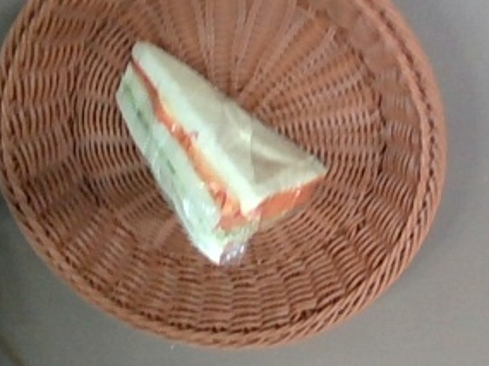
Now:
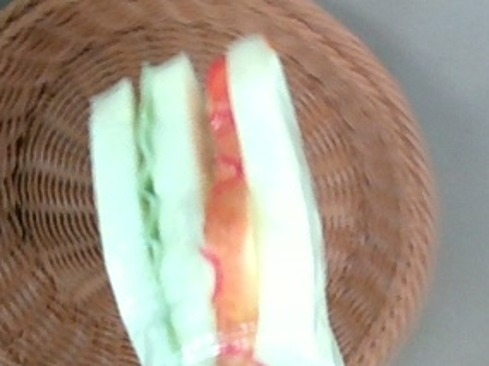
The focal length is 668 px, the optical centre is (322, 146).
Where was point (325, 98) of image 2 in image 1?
[316, 11]
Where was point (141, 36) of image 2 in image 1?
[144, 1]
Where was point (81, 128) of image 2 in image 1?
[115, 96]
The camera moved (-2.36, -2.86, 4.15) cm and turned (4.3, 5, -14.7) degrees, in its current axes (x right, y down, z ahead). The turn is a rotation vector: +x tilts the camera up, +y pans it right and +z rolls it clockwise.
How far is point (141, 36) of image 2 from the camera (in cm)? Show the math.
In image 1: (144, 1)
Lens distortion: small
Corrected for the turn = (144, 1) rotated by (-4.3, -5, 14.7) degrees = (121, 1)
Parallax in y = 1 - 36 = -35 px
Pixels from centre = 1 - 146 = -145 px
Depth = (focal length * move down - pixels from centre * move ahead) / parallax = (668 * (-2.86) - (-145) * 4.15) / (-35) = (-1910.48 - (-601.75)) / (-35) = -1308.73 / (-35) = 37.4 cm
